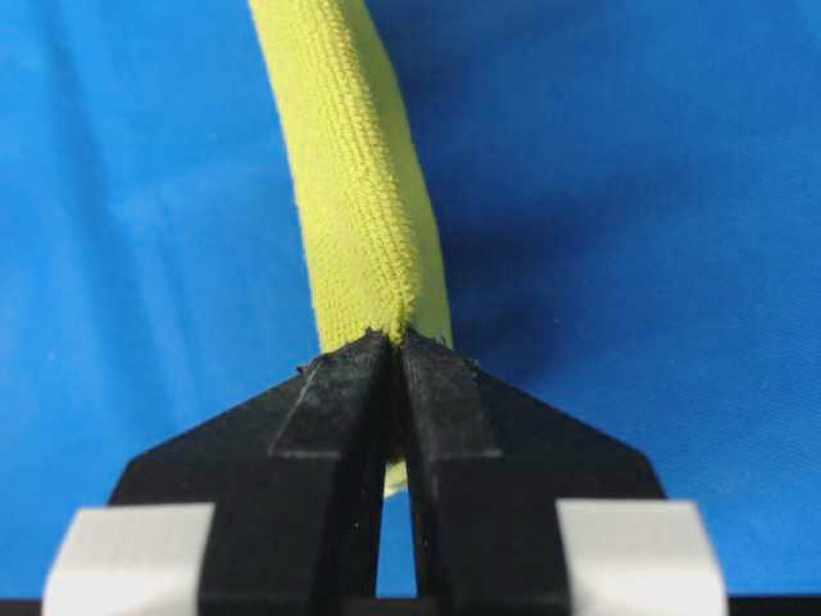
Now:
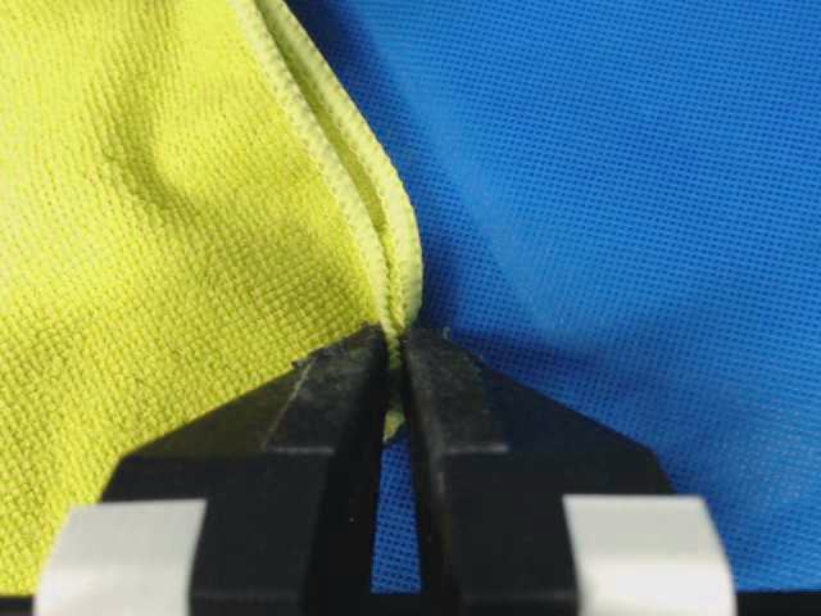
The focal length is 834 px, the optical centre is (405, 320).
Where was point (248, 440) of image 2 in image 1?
on the gripper
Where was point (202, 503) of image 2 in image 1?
on the gripper
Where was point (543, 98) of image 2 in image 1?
out of view
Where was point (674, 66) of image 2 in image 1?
out of view
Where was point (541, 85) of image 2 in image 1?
out of view
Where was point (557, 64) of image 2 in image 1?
out of view
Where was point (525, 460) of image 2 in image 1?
on the gripper
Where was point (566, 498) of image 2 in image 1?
on the gripper
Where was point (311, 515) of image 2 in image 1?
on the gripper
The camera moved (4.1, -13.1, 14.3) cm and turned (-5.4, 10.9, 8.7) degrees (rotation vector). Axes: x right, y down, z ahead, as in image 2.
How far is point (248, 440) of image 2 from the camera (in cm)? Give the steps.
In image 1: it moves with the camera, so can't triangulate
Depth by eye ≈ 9.6 cm
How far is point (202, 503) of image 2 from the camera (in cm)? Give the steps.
In image 1: it moves with the camera, so can't triangulate
Depth by eye ≈ 7.9 cm
